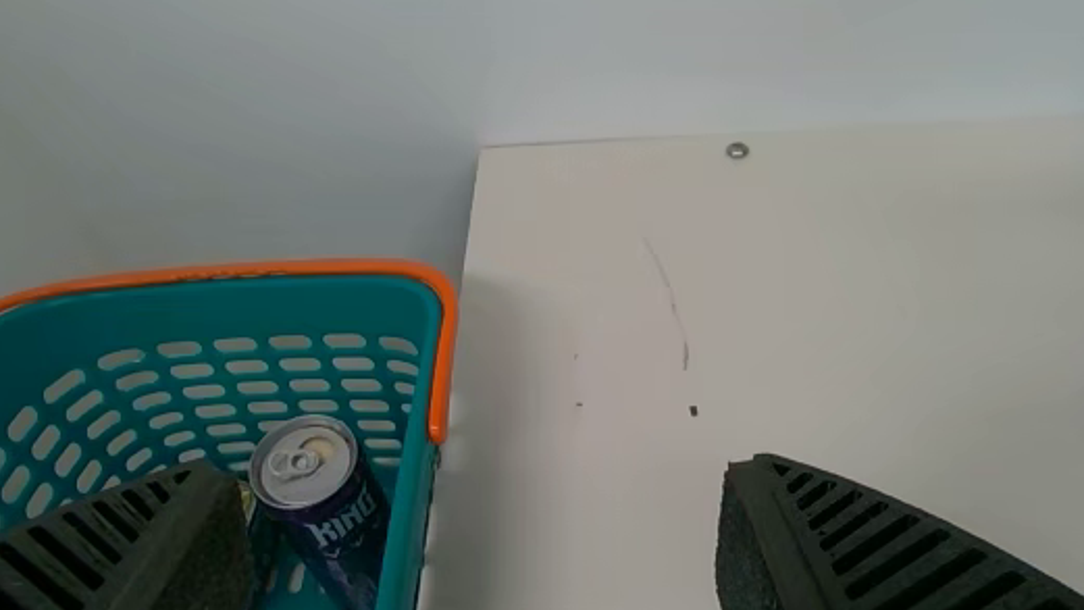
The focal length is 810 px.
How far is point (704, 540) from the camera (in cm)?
36.9
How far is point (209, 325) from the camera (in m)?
0.47
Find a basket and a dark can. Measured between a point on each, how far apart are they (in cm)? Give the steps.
Basket: at (75, 388), depth ≈ 47.9 cm
Dark can: at (313, 481), depth ≈ 39.5 cm
Gap in the image plane ≈ 17.2 cm
Depth gap = 47.9 - 39.5 = 8.4 cm
Straight-line distance = √(gap in the image plane² + depth gap²) = √(17.2² + 8.4²) = 19.1 cm
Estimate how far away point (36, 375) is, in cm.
45.5
